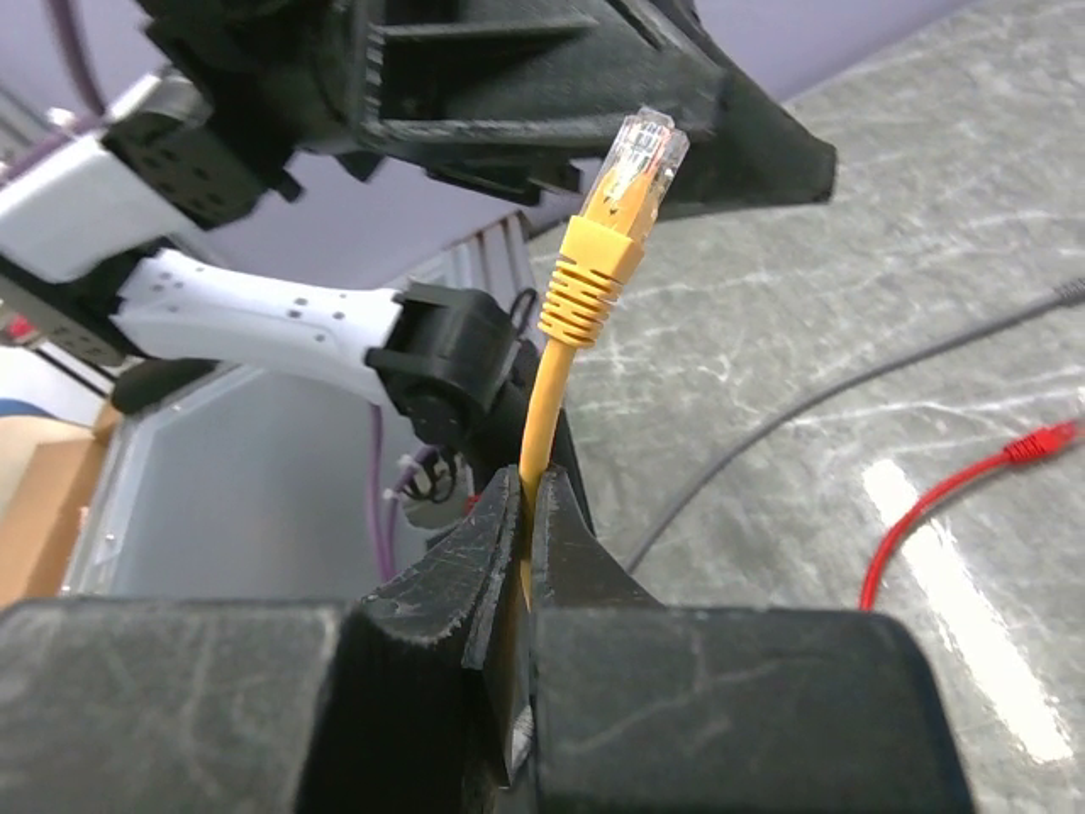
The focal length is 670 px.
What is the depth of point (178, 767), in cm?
2.9
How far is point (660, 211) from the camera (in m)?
0.207
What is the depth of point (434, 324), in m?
0.408
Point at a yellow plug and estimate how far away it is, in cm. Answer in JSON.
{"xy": [600, 253], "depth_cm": 12.3}
